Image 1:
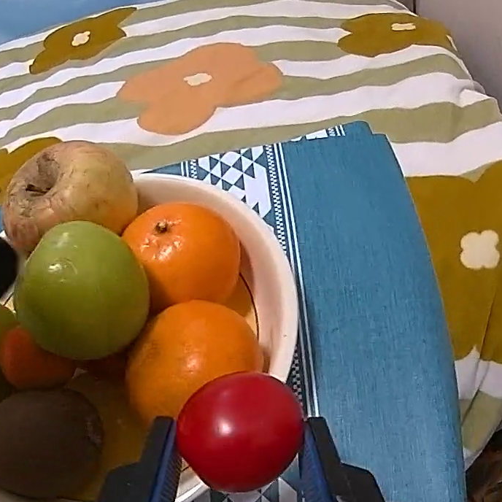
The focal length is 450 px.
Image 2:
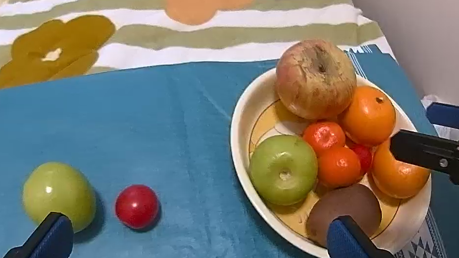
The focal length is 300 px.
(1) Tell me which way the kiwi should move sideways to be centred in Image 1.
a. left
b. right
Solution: b.
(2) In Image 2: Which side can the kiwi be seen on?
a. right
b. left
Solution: a.
